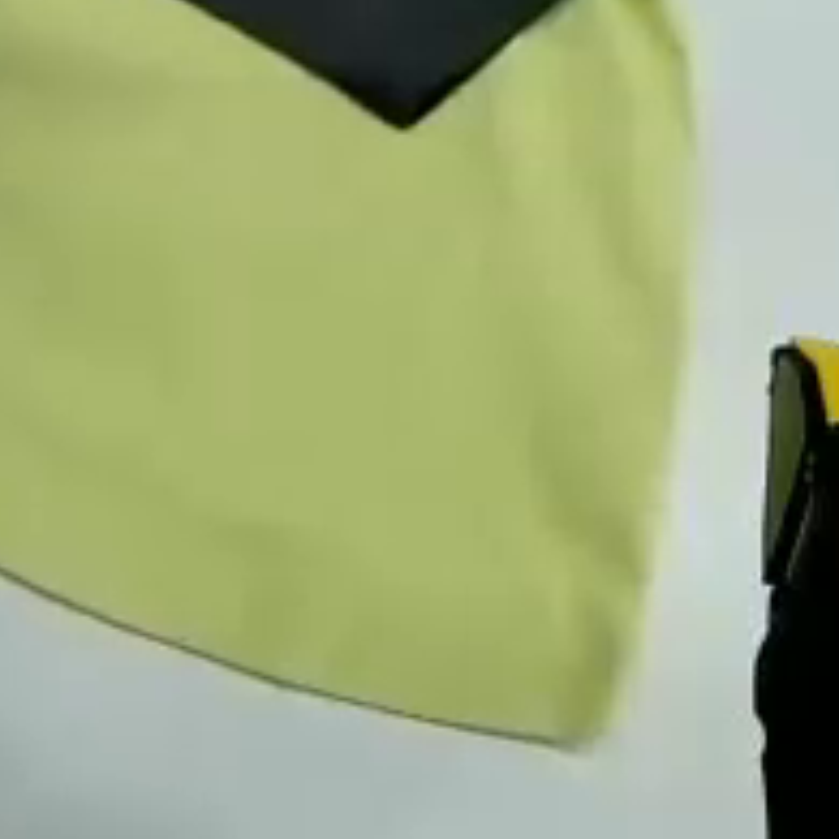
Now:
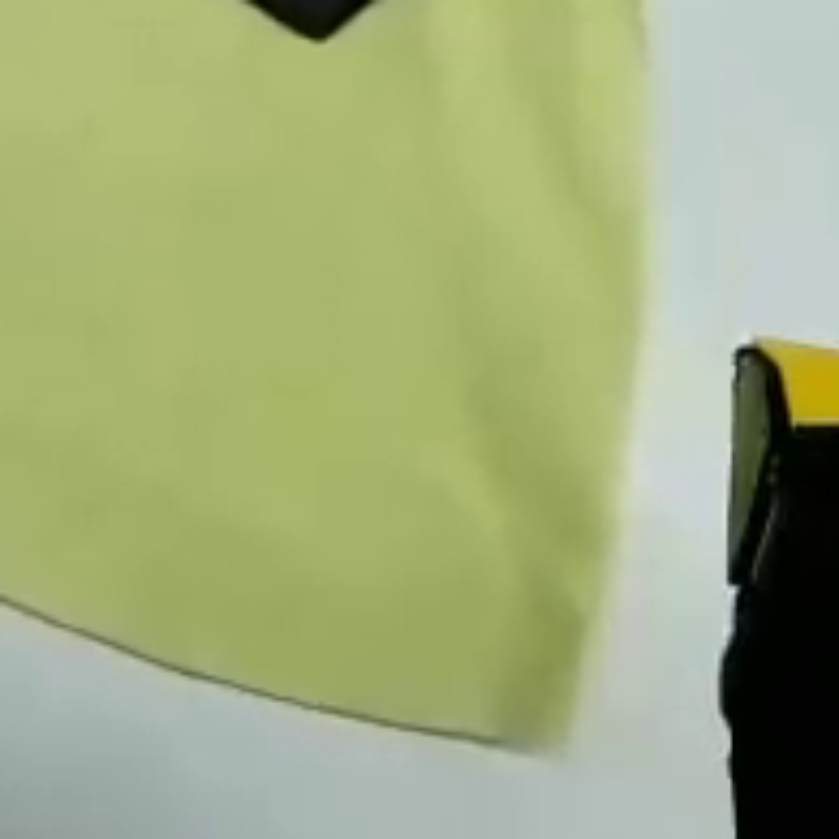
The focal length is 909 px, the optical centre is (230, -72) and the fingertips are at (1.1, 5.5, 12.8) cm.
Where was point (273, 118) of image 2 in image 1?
[354, 197]
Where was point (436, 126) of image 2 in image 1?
[505, 212]
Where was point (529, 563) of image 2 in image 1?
[579, 586]
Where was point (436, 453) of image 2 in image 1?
[495, 494]
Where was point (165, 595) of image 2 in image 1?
[246, 613]
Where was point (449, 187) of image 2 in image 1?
[516, 264]
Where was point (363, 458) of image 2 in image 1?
[436, 498]
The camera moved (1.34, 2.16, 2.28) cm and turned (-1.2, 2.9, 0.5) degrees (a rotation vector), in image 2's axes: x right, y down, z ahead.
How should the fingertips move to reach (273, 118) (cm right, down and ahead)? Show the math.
Match in image 1: (354, 197)
Lens distortion: too large to triangulate
Estimated depth ≈ 21.6 cm
Right of the camera = (x - centre x) * depth / focal length = (273 - 230) * 21.6 / 909 = 1.0 cm
Down from the camera = (y - centre y) * depth / focal length = (118 - (-72)) * 21.6 / 909 = 4.5 cm
From the fingertips = (right, down, depth) - fingertips = (1.0, 4.5, 21.6) - (1.1, 5.5, 12.8) = (-0.1, -1.0, 8.8) cm
Between the fingers? no
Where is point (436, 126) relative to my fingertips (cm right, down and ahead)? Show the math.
Match in image 1: (505, 212)
Lens distortion: too large to triangulate
Estimated depth ≈ 20.7 cm
Right of the camera ≈ 4.9 cm
Down from the camera ≈ 4.7 cm
From the fingertips = (right, down, depth) - fingertips = (4.9, 4.7, 20.7) - (1.1, 5.5, 12.8) = (3.8, -0.8, 7.9) cm
Between the fingers? no
